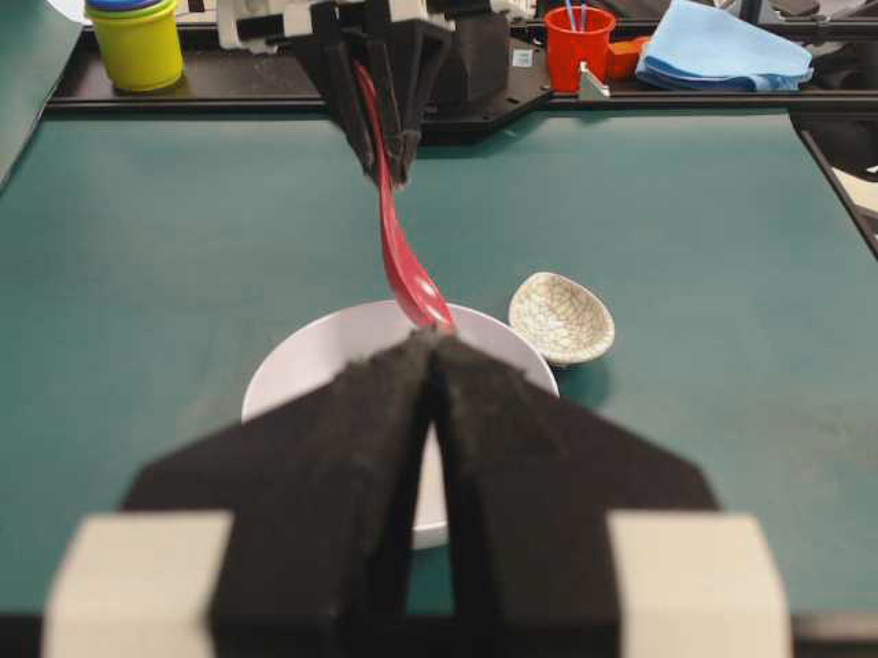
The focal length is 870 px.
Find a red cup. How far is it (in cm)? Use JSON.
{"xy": [576, 45], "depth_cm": 79.4}
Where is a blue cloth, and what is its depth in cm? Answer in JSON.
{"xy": [726, 52], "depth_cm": 83.9}
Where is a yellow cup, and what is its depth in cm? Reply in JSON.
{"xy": [135, 41], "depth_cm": 80.5}
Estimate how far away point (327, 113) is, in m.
0.798
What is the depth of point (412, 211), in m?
0.669
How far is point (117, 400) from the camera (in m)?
0.513
